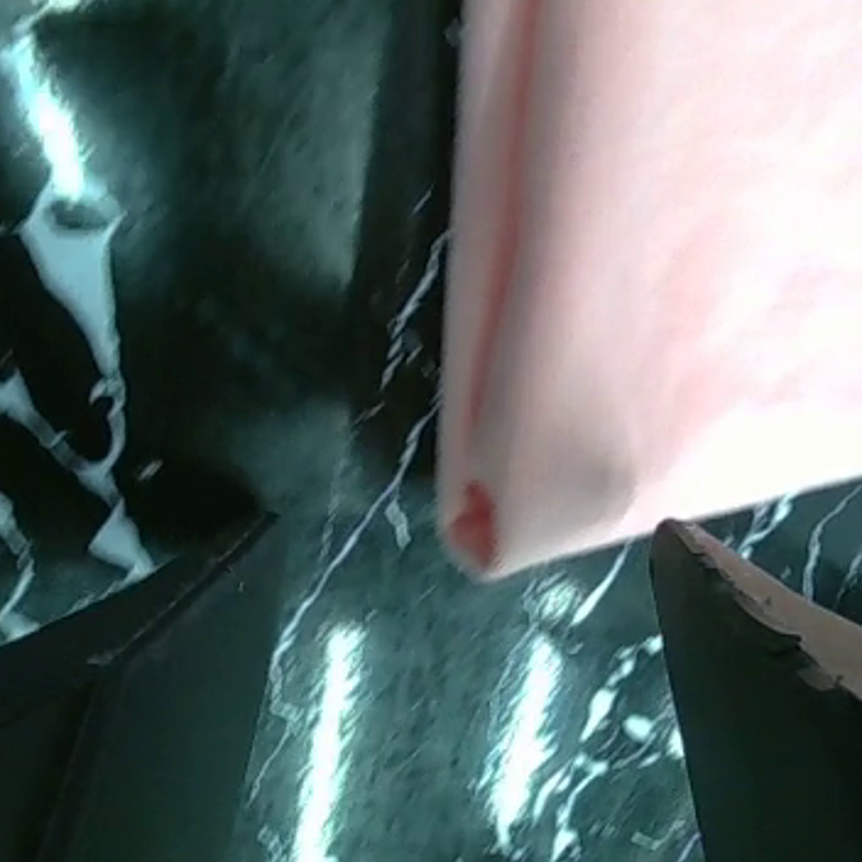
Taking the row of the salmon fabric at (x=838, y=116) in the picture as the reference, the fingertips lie below it.
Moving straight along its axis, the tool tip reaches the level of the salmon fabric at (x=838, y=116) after 2.0 inches.
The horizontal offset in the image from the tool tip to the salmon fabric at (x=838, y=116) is 2.3 inches to the right.
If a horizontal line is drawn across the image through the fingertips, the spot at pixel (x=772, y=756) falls below it.
